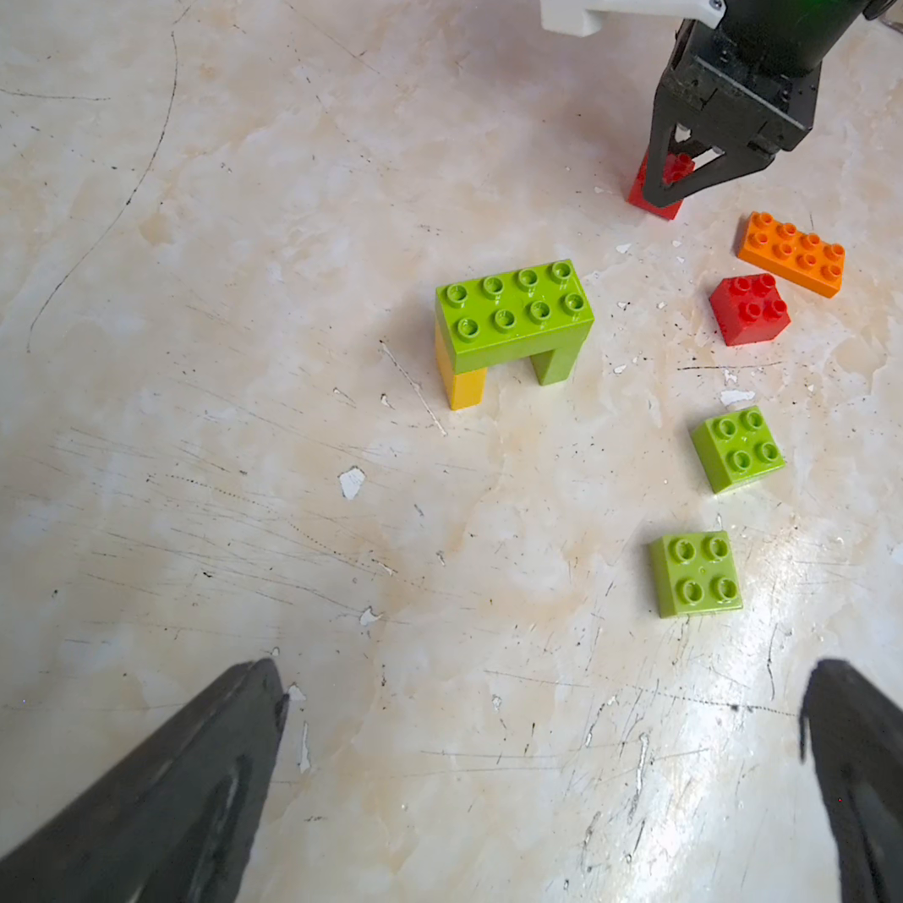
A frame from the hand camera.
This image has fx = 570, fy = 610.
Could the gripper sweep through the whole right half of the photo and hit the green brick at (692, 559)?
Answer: yes
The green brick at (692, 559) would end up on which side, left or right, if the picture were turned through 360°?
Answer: right
